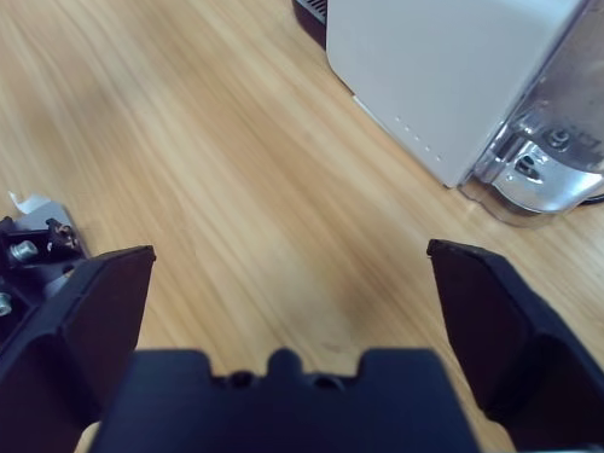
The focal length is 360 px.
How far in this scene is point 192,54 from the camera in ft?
1.25

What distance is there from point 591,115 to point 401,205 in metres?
0.13

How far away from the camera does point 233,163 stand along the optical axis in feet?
1.06

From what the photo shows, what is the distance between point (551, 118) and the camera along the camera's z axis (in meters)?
0.21

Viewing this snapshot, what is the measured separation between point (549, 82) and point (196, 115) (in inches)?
10.75

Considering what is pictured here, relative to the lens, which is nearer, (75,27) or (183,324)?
(183,324)

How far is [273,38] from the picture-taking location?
38.8 cm

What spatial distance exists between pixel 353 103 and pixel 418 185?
0.10m

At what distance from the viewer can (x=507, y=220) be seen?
28.6 centimetres

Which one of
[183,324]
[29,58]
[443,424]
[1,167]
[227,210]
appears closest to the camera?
[443,424]

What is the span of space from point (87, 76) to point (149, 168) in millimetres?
142

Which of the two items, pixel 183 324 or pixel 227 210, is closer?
pixel 183 324

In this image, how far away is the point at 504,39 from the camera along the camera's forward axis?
0.655ft

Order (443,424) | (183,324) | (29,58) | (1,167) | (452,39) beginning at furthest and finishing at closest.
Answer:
1. (29,58)
2. (1,167)
3. (183,324)
4. (452,39)
5. (443,424)

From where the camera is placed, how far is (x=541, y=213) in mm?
267

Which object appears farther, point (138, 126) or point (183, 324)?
point (138, 126)

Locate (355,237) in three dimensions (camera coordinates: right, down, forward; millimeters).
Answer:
(43, 9, 289)

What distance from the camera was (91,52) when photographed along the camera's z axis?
39.1cm

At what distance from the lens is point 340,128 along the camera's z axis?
13.20 inches

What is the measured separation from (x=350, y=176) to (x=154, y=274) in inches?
7.15

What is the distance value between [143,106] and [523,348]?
372 millimetres

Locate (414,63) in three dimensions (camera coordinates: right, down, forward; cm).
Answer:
(7.7, -11.1, 26.4)

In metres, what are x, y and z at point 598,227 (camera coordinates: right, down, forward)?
(0.228, 0.001, 0.287)
